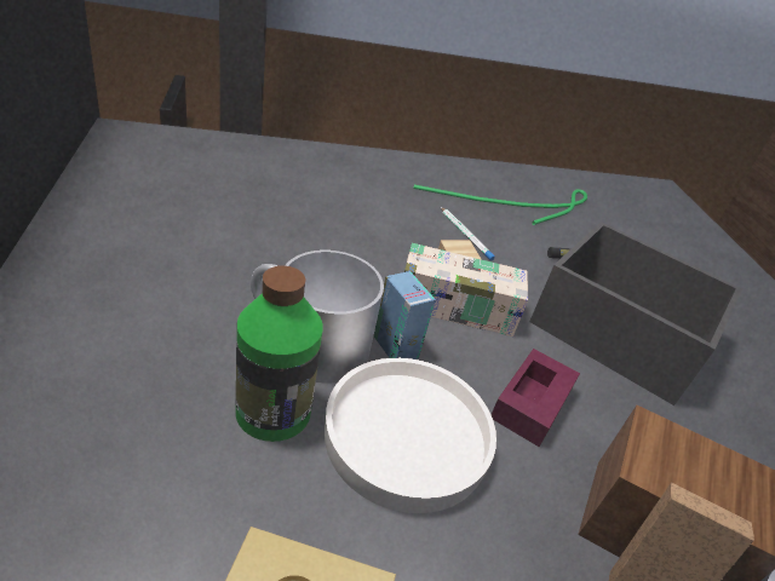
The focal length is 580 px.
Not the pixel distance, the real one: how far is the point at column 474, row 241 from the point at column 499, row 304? 17.3 centimetres
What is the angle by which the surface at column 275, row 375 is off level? 90 deg
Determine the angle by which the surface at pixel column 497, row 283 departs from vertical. 90 deg
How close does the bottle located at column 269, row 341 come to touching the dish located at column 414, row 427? 1.3 centimetres
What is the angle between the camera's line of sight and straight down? 52 deg
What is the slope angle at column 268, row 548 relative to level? 0 deg
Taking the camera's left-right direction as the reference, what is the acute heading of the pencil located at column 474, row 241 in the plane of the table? 62 deg
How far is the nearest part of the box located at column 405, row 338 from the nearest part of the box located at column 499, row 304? 3.5 centimetres
